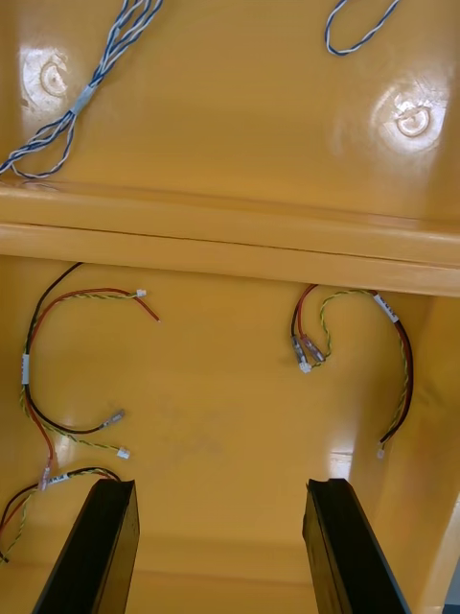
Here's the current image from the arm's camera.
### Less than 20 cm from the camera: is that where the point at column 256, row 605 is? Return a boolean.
False

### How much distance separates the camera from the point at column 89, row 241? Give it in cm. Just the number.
17.5

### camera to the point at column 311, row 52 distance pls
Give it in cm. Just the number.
20.9

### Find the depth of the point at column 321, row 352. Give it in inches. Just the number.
10.1

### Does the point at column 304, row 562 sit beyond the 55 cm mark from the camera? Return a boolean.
False

